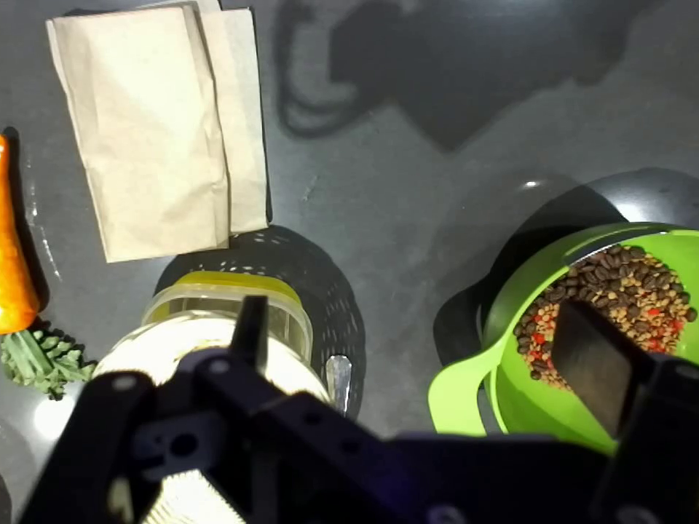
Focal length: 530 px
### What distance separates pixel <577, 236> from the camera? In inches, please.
13.8 inches.

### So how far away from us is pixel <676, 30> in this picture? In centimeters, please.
37.3 centimeters.

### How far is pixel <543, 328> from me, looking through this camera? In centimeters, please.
40.9 centimeters.

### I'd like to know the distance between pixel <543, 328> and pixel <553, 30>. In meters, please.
0.209 meters.

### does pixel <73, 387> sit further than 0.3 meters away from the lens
Yes.

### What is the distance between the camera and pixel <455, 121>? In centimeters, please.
37.8 centimeters.

